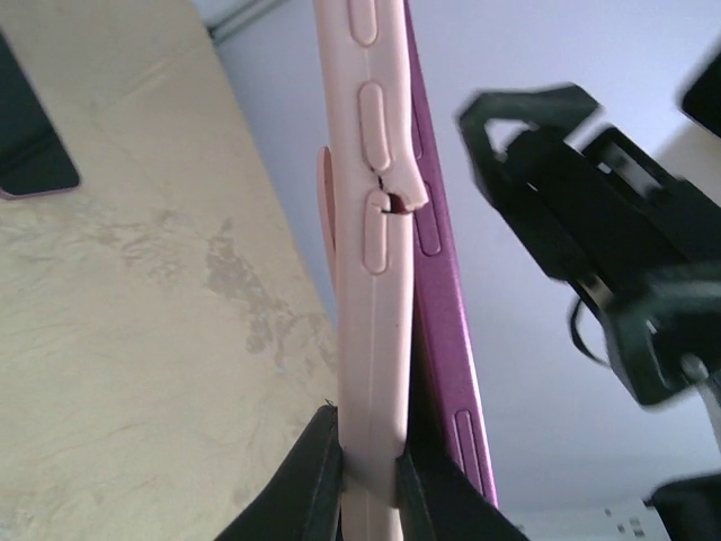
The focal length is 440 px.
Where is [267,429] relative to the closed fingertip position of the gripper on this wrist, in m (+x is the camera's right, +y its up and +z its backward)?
(-0.105, -0.140, -0.387)

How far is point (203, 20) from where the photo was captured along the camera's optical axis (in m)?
0.707

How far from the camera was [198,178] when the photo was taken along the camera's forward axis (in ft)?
1.737

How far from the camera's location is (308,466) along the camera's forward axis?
6.5 centimetres

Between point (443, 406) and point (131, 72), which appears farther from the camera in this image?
point (131, 72)

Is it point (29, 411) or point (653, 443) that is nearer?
point (29, 411)

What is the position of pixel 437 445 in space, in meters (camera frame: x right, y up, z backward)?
(0.012, -0.028, -0.071)

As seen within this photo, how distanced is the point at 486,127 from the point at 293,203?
0.620m

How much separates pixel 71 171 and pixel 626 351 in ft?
1.341

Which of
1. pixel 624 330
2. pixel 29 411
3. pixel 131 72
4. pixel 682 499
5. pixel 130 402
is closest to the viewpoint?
pixel 624 330

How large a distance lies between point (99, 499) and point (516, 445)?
65.1 cm

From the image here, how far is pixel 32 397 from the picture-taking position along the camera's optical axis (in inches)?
11.10

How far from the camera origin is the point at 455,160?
68.8 centimetres

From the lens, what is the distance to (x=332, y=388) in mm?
649

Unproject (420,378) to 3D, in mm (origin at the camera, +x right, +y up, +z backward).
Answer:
(10, -18, -74)

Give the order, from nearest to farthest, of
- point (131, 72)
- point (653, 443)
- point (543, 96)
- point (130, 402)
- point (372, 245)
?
point (372, 245) → point (543, 96) → point (130, 402) → point (131, 72) → point (653, 443)

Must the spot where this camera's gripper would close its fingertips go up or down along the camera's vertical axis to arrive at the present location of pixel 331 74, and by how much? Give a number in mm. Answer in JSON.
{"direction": "up", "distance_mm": 61}

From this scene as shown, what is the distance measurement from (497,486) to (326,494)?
83.3 cm

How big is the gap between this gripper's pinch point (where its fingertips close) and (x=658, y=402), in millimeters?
131

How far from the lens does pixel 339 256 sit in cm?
6.5

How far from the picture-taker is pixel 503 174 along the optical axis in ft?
0.677

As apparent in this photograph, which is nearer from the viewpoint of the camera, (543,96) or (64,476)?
(543,96)

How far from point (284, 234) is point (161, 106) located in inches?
9.65

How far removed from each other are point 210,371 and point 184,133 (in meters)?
0.294

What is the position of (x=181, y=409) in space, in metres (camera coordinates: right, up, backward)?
(-0.159, -0.122, -0.387)

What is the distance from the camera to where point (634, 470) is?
0.705 m

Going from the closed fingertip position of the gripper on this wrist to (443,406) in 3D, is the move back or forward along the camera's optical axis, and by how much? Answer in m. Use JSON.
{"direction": "back", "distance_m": 0.024}
